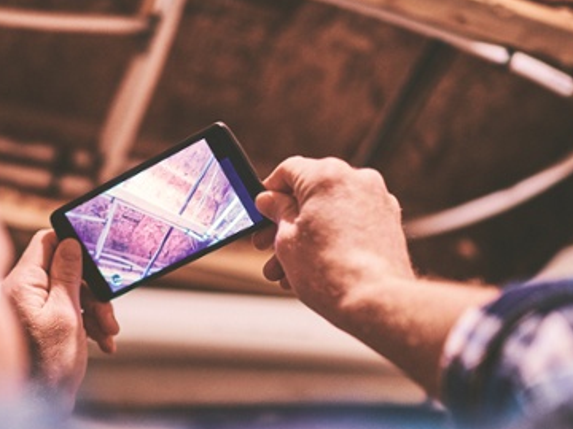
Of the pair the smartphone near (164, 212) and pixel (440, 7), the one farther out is pixel (440, 7).
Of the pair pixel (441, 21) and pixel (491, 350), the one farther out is pixel (441, 21).
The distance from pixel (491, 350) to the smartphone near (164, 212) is 0.266 m.
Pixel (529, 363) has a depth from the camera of 0.430 m.
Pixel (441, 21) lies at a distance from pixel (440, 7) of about 0.018 m.
